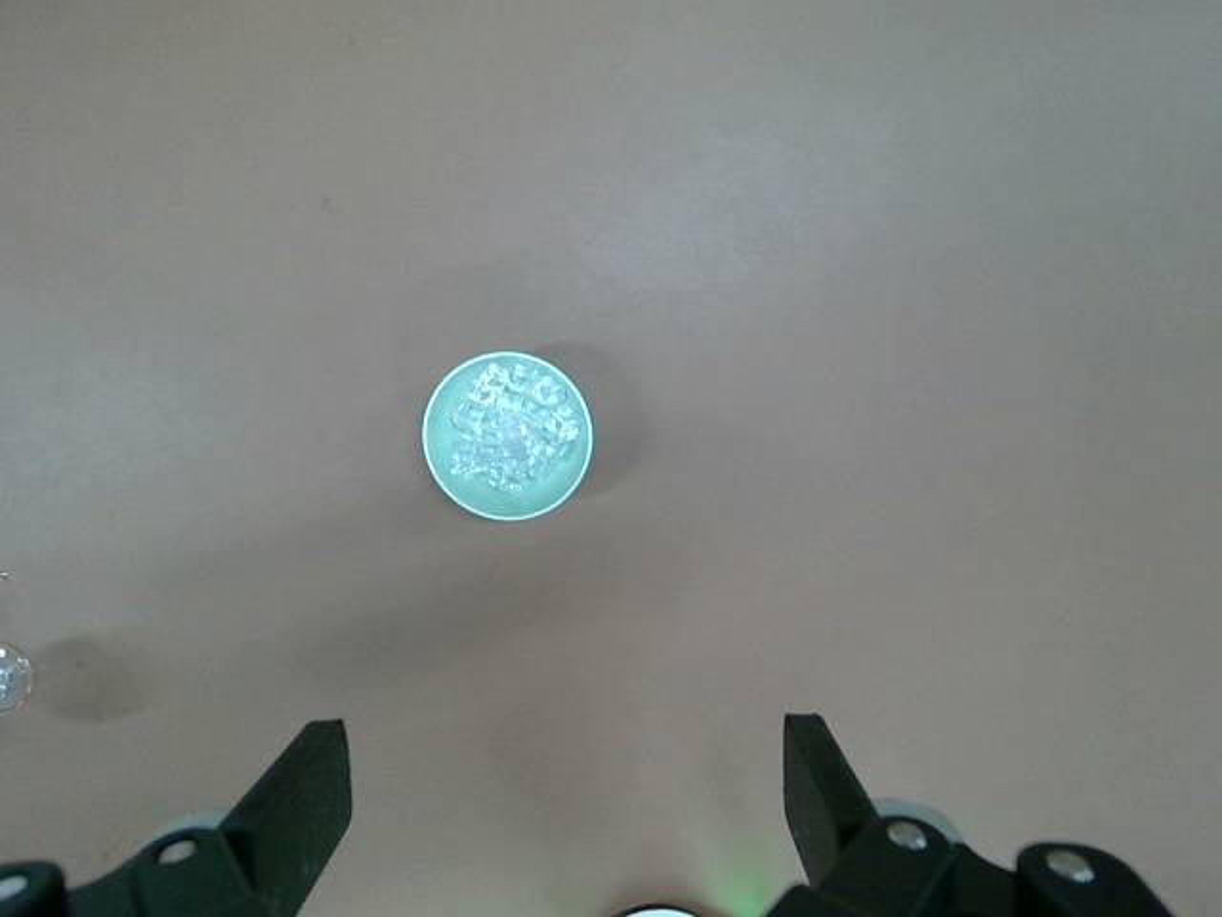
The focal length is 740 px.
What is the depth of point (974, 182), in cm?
59.9
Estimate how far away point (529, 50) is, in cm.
58.1
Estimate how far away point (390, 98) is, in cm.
58.7
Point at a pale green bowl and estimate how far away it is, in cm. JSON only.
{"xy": [478, 497], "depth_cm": 61.1}
